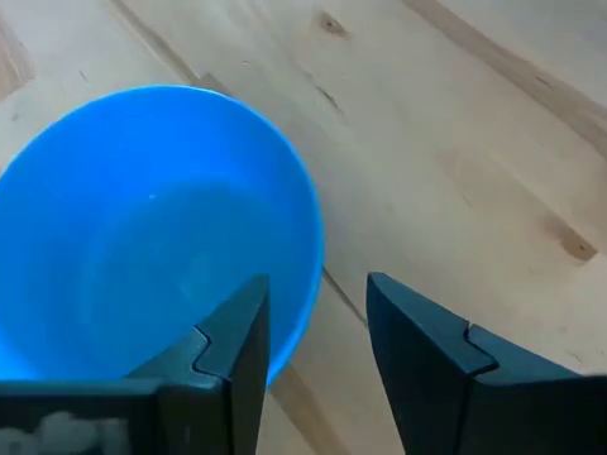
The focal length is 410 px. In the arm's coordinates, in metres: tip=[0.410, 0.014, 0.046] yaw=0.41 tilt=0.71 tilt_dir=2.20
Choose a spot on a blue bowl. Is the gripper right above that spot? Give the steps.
Blue bowl: pixel (148, 206)
Where the gripper would land: (340, 319)
Offset right in the image ≈ -0.082 m
Offset up in the image ≈ 0.050 m
Image right, in the arm's axes = (cos(yaw), sin(yaw)) = (cos(0.41), sin(0.41)) = (0.917, 0.399)
Image up, in the arm's axes = (-sin(yaw), cos(yaw)) = (-0.399, 0.917)
Move = offset right × image right + offset up × image up = -0.082 × (0.917, 0.399) + 0.050 × (-0.399, 0.917) = (-0.095, 0.013) m
Target = tip + move = (0.410, 0.014) + (-0.095, 0.013) = (0.315, 0.027) m
Distance to move = √((-0.095)² + 0.013²) = 0.096 m
Lined up (within 0.02 m)? 0.096 ≥ 0.02, so no
